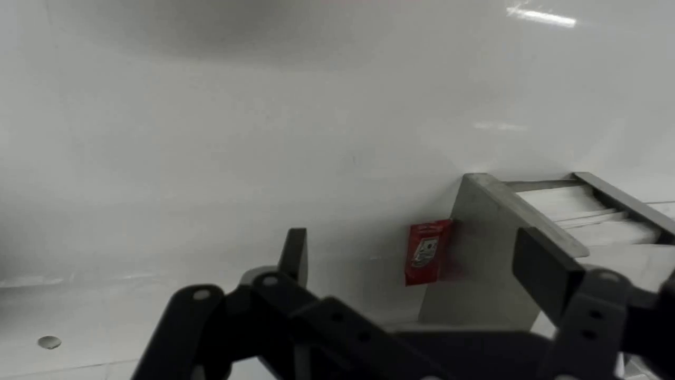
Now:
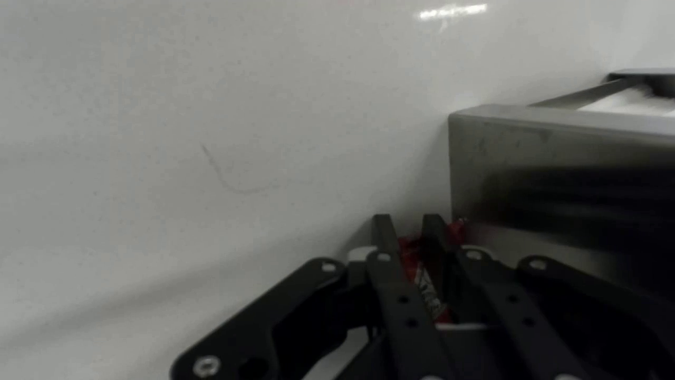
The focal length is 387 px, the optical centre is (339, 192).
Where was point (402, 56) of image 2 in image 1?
[450, 140]
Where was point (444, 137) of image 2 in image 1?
[457, 184]
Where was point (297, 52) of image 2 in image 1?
[400, 128]
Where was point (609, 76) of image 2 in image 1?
[571, 174]
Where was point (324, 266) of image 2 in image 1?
on the gripper
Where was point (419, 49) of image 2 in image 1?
[460, 139]
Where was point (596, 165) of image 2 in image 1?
[512, 230]
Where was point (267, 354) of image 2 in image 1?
on the gripper
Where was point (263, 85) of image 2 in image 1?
[379, 139]
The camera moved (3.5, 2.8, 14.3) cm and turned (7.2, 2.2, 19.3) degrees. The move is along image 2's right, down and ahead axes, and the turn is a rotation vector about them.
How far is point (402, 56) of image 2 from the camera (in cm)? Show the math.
Same point in image 1: (450, 140)
Lens distortion: small
Without the rotation = (450, 140) rotated by (-7.2, -2.2, -19.3) degrees = (418, 158)
Disparity in y = 158 − 56 = 102 px
Pixels from centre = 158 − 192 = -34 px
Depth = (focal length × move down − pixels from centre × move ahead) / disparity = (387 × 2.8 − (-34) × 14.3) / 102 = (1083.6 − (-486.2)) / 102 = 1569.8 / 102 = 15.4 cm
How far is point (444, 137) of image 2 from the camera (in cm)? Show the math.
Same point in image 1: (457, 184)
Lens distortion: small
Without the rotation = (457, 184) rotated by (-7.2, -2.2, -19.3) degrees = (440, 196)
Disparity in y = 196 − 137 = 59 px
Pixels from centre = 196 − 192 = 4 px
Depth = (focal length × move down − pixels from centre × move ahead) / disparity = (387 × 2.8 − 4 × 14.3) / 59 = (1083.6 − 57.2) / 59 = 1026.4 / 59 = 17.4 cm
